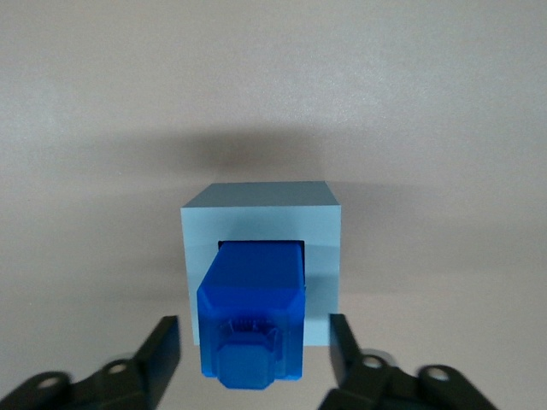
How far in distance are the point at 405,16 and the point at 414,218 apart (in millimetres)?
148

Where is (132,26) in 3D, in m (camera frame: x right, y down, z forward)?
(-0.105, -0.129, 0.235)

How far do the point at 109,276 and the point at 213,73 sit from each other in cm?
19.1

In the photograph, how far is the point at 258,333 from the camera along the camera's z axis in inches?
5.17

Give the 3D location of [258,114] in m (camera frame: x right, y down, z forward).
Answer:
(-0.014, -0.069, 0.247)

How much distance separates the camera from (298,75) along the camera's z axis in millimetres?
240

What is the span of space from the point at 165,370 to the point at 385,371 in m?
0.081

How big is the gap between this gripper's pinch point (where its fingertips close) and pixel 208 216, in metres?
0.064

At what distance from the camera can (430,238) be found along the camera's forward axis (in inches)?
10.51

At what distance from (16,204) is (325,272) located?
0.849 ft

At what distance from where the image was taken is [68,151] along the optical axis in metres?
0.258

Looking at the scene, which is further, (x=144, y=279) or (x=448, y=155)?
(x=144, y=279)

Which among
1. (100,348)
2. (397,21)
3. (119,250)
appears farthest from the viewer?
(100,348)

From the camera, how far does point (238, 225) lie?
0.187 meters

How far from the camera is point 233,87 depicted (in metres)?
0.243

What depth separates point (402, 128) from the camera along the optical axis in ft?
0.811

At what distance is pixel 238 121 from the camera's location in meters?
0.249

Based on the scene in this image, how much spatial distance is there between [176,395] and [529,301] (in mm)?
328

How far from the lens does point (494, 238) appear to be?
266 millimetres

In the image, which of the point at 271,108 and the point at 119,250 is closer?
the point at 271,108

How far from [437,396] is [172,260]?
0.763 feet

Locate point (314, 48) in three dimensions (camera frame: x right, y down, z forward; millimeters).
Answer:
(26, -113, 235)

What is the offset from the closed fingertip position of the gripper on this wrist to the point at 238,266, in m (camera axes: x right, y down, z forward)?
(-0.009, -0.024, 0.006)

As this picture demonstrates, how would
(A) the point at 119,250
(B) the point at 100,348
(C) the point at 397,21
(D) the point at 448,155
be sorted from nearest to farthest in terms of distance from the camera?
(C) the point at 397,21
(D) the point at 448,155
(A) the point at 119,250
(B) the point at 100,348

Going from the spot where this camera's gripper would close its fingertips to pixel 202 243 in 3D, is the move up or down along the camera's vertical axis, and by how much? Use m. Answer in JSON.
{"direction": "up", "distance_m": 0.031}

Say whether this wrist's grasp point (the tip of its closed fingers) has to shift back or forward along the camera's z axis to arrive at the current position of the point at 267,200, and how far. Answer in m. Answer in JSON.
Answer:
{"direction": "forward", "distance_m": 0.046}
